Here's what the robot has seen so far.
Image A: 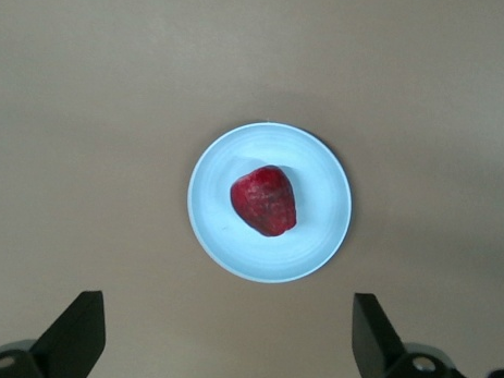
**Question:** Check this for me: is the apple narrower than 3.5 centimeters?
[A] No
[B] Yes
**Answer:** A

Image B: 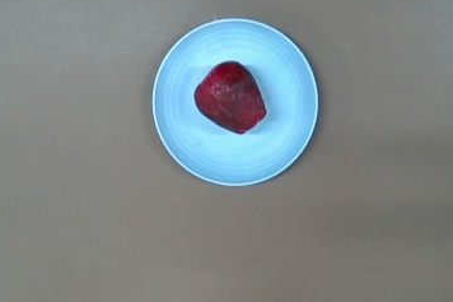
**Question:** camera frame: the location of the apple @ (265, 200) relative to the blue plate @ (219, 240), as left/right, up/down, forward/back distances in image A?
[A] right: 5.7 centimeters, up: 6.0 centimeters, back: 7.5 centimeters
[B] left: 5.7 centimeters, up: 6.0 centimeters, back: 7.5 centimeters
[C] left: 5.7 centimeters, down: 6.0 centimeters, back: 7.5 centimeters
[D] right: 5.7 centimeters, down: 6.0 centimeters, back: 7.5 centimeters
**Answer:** A

